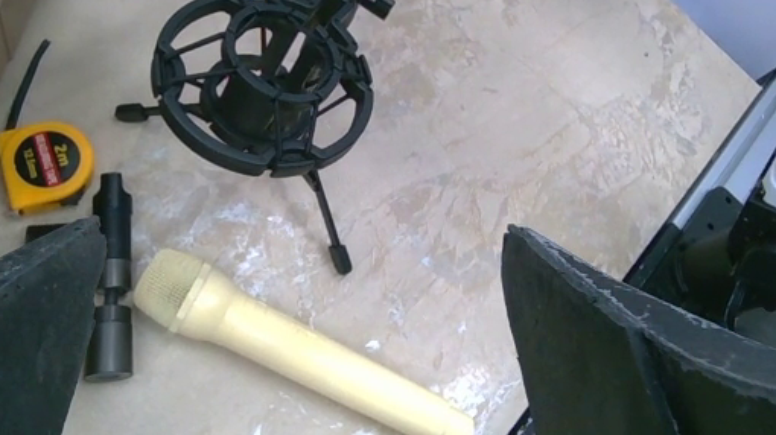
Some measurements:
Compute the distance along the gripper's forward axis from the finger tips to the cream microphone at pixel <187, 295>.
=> 103 millimeters
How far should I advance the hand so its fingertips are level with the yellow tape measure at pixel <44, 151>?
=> 193 millimeters
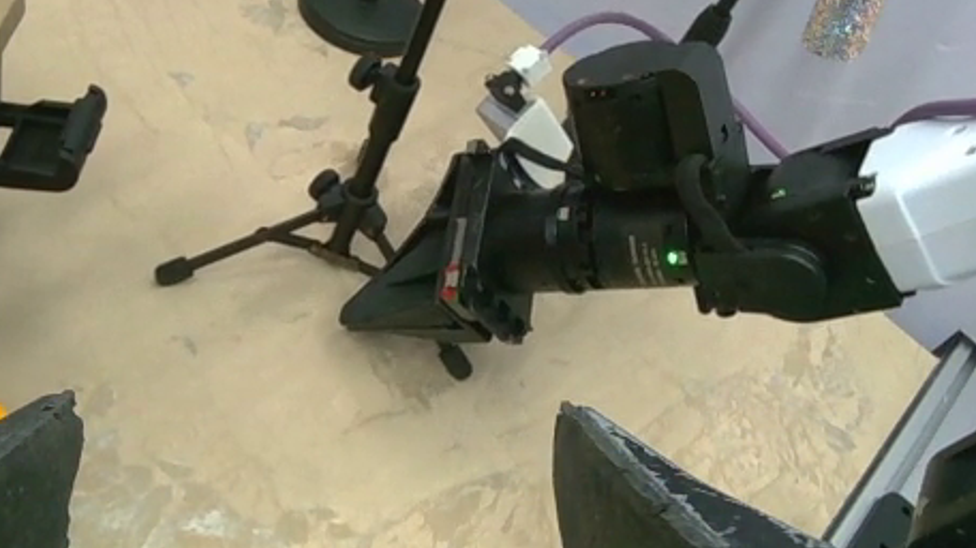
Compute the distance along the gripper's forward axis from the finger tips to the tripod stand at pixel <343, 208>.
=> 333 millimeters
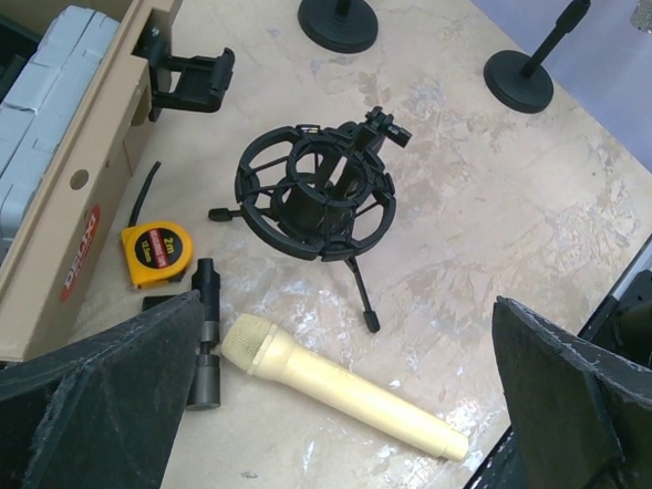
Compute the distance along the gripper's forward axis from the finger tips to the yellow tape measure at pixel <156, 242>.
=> 193 millimeters
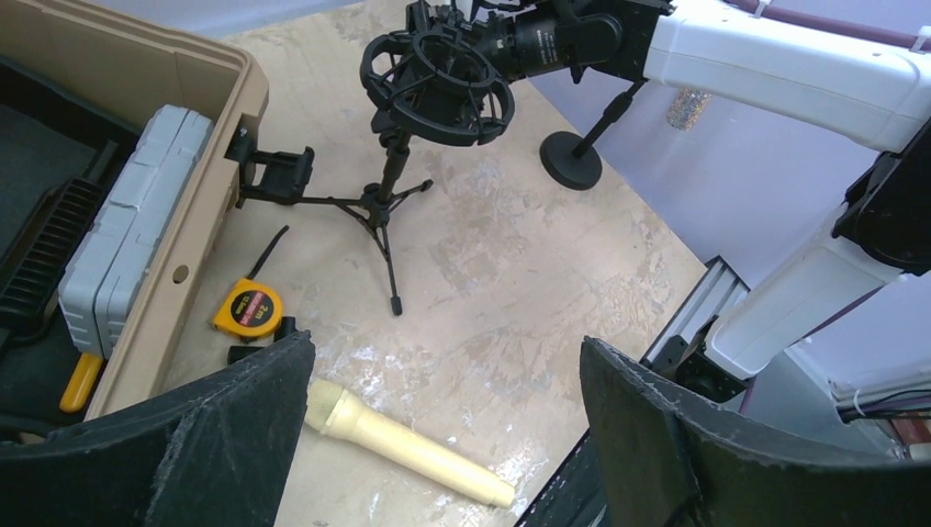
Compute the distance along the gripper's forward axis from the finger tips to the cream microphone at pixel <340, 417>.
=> 106 millimeters
